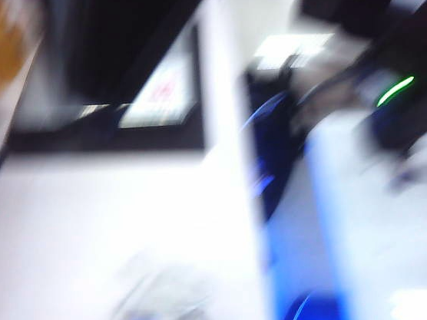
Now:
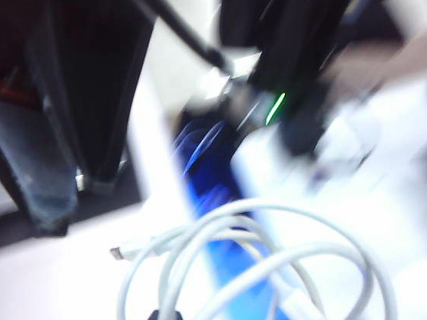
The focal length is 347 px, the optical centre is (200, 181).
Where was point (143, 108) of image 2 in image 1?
[225, 53]
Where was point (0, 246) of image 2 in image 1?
[49, 154]
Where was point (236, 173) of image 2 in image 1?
[312, 150]
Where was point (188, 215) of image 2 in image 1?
[251, 178]
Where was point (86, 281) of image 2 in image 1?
[132, 214]
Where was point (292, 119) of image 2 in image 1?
[405, 108]
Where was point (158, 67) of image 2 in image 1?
[249, 14]
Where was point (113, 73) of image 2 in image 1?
moved
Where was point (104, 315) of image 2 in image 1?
[144, 252]
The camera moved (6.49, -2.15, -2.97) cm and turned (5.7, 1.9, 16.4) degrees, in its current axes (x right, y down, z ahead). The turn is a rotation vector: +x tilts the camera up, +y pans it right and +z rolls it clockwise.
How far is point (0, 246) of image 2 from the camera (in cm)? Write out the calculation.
Match in image 1: (49, 154)
Lens distortion: small
Corrected for the turn = (49, 154) rotated by (-5.7, -1.9, -16.4) degrees = (38, 234)
Parallax in x = 38 - 0 = 38 px
Pixels from centre = 38 - 200 = -162 px
Depth = (focal length × move right - pixels from centre × move ahead) / parallax = (347 × 6.49 - (-162) × (-2.97)) / 38 = (2252.03 - 481.14) / 38 = 1770.89 / 38 = 46.6 cm
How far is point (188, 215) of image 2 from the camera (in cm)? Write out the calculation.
Match in image 1: (251, 178)
Lens distortion: small
Corrected for the turn = (251, 178) rotated by (-5.7, -1.9, -16.4) degrees = (242, 199)
Parallax in x = 242 - 188 = 54 px
Pixels from centre = 242 - 200 = 42 px
Depth = (focal length × move right - pixels from centre × move ahead) / parallax = (347 × 6.49 - 42 × (-2.97)) / 54 = (2252.03 - (-124.74)) / 54 = 2376.77 / 54 = 44.0 cm
